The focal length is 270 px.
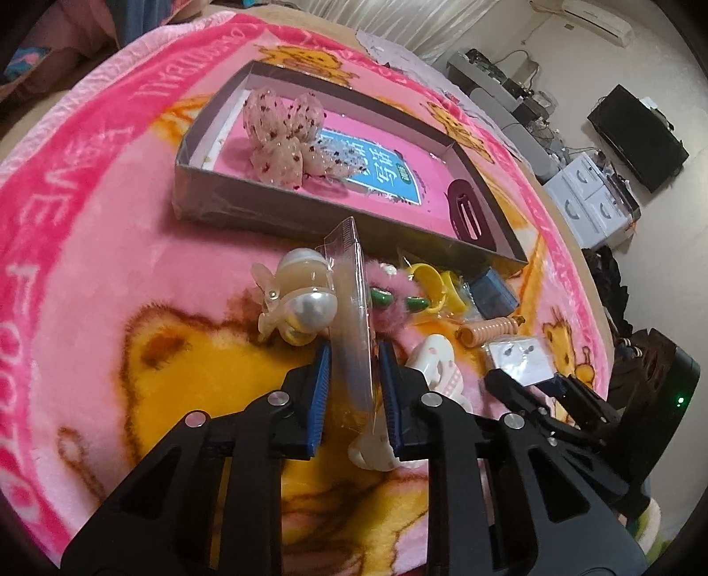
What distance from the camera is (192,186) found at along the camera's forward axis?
116 mm

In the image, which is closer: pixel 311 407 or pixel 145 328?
pixel 311 407

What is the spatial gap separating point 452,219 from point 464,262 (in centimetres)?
8.3

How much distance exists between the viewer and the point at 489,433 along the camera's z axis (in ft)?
0.218

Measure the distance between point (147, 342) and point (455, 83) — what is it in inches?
124.96

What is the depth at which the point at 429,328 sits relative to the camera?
0.176 m

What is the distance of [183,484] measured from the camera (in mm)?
40

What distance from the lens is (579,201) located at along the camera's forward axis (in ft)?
3.856

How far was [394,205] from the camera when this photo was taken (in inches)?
9.14

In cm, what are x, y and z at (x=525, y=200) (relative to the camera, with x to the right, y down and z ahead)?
(39.7, -18.8, 51.6)

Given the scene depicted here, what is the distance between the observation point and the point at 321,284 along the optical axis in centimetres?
11.1

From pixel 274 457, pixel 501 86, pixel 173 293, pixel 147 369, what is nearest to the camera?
pixel 274 457

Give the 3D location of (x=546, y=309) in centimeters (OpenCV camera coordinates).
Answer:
(26.2, 3.7, 30.1)

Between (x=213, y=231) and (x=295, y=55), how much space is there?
44.6 centimetres

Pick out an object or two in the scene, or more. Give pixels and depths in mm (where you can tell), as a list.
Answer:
- clear plastic packet [352, 306]
- glossy pearl hair clip [299, 306]: 106 mm

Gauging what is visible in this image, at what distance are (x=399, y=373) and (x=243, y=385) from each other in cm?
6.7

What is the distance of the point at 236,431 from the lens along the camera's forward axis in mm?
65

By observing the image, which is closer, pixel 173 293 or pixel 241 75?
pixel 173 293
